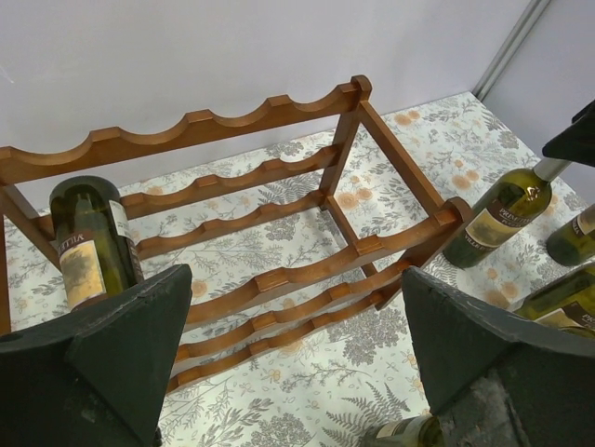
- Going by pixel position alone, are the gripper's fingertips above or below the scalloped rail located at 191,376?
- Above.
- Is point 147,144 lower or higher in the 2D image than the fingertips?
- Higher.
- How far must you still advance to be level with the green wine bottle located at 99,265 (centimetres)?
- 12.0 centimetres.
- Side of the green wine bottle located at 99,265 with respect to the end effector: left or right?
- Left.
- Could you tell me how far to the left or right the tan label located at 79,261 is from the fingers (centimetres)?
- Left by 21.7 centimetres.
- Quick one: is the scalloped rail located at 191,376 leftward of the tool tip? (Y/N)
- Y.
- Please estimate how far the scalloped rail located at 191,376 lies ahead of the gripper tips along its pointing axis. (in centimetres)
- 6.9 centimetres.
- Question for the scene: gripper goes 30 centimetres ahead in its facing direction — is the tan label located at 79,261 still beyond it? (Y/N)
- N.
